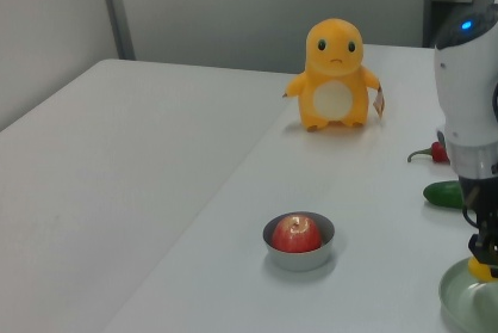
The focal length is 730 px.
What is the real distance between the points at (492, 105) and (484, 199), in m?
0.133
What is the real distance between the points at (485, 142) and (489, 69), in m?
0.091
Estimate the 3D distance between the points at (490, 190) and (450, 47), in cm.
19.1
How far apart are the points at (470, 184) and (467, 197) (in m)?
0.025
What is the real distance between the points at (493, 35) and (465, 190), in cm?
20.6
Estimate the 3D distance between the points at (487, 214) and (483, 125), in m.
0.129
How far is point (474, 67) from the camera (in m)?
0.790
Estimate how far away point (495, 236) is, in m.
0.949
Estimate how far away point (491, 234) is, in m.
0.939
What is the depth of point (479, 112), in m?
0.821
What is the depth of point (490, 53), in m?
0.785
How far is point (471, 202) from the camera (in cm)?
91.8
